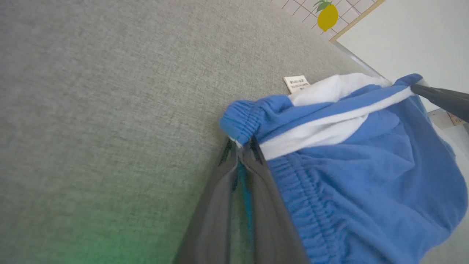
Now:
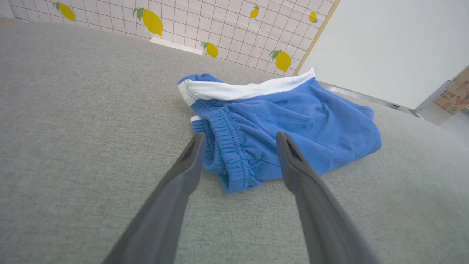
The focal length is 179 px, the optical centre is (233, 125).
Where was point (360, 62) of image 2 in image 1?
[405, 47]
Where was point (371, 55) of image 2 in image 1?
[421, 43]
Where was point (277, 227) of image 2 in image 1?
out of view
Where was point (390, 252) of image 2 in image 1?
out of view
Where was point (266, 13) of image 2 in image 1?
out of view
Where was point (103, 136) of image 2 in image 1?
[53, 172]
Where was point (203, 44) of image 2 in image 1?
out of view
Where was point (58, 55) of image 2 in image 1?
out of view
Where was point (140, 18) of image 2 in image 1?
out of view
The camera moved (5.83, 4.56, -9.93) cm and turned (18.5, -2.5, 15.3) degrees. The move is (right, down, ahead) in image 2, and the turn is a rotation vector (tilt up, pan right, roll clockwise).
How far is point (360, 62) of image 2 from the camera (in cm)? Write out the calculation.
Match in image 1: (405, 47)
Lens distortion: too large to triangulate
Depth ≈ 104.1 cm
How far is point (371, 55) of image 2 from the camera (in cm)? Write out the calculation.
Match in image 1: (421, 43)
Lens distortion: too large to triangulate
Depth ≈ 100.9 cm
